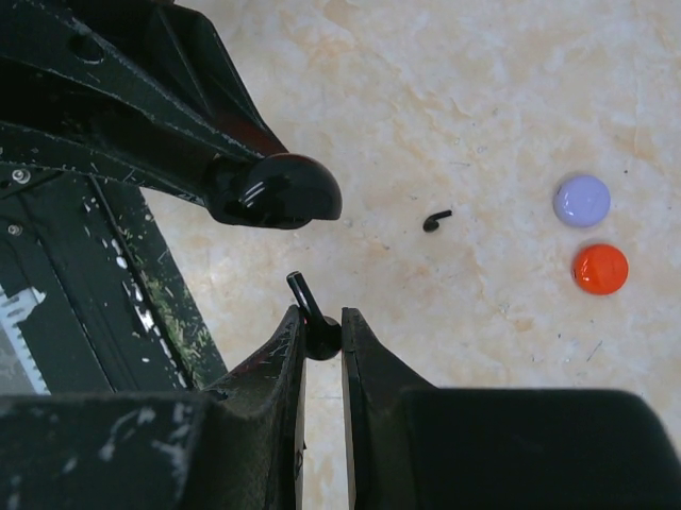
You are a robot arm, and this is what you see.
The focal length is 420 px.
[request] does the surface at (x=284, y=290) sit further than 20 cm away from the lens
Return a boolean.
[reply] True
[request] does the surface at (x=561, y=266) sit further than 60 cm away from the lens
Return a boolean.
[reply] False
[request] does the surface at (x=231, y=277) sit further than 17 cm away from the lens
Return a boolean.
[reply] True
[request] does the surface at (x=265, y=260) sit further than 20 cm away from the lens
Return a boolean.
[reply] True
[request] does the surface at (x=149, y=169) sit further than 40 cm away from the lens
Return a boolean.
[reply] False
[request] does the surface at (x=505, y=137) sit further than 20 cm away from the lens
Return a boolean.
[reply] True
